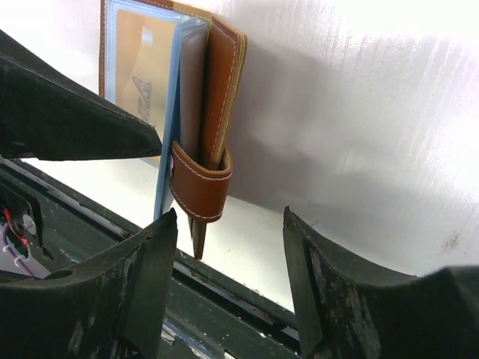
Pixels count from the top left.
Looking at the image, how far left or right of the fingertips is the wallet at pixel (200, 177)? 0.9 cm left
